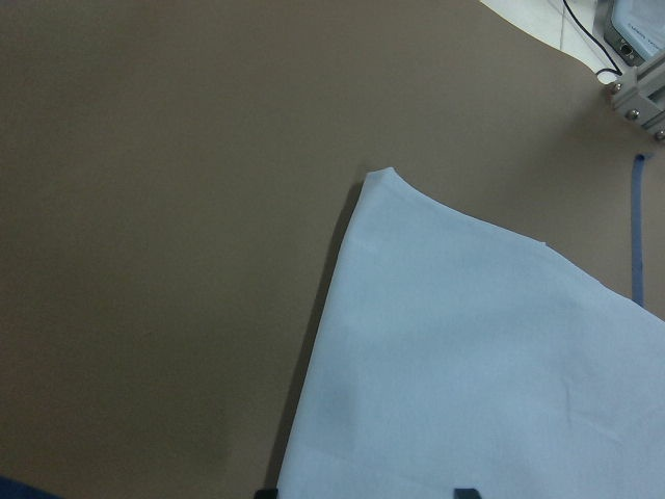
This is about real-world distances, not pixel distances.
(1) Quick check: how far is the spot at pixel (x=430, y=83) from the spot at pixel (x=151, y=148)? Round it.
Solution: 19 cm
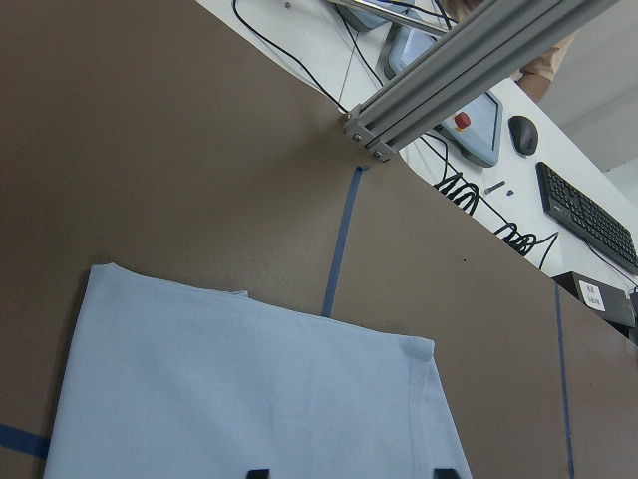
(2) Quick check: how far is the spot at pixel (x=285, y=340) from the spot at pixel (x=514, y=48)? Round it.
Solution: 32 cm
